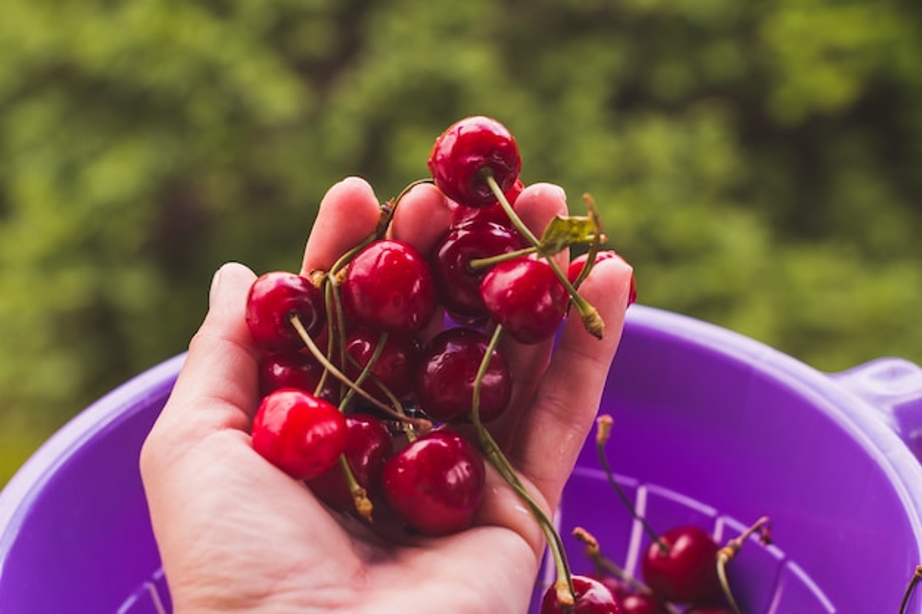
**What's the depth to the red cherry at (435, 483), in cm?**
About 34.3 centimetres.

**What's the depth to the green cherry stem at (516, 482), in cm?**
About 35.0 centimetres.

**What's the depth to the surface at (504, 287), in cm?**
About 34.5 centimetres.

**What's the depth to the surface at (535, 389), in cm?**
About 39.3 centimetres.

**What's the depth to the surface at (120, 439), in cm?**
About 40.5 centimetres.

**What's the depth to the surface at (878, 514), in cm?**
About 38.1 centimetres.

